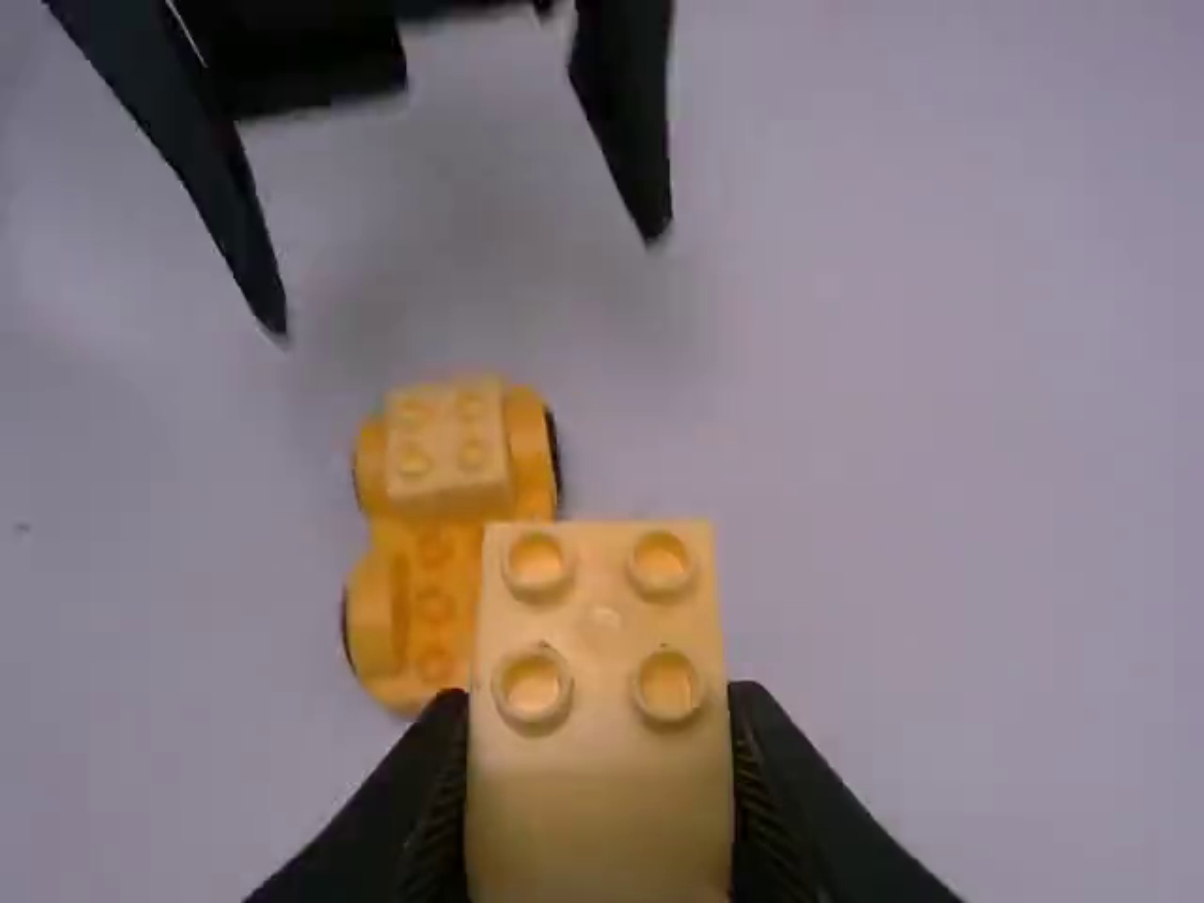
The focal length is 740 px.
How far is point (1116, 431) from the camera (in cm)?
23.9
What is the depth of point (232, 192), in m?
0.154
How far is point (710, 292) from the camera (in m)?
0.280
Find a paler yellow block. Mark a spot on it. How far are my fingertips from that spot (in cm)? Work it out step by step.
Where the fingertips would meet: pixel (609, 730), depth ~ 9.5 cm
Paler yellow block: pixel (599, 734), depth ~ 8.7 cm
Ahead = object depth - fingertip depth = 8.7 - 9.5 = -0.8 cm
Right of the fingertips ~ -0.1 cm
Down from the fingertips ~ -0.2 cm
Total distance = sqrt(ahead**2 + right**2 + down**2) = sqrt((-0.8)**2 + (-0.1)**2 + (-0.2)**2) = 0.8 cm
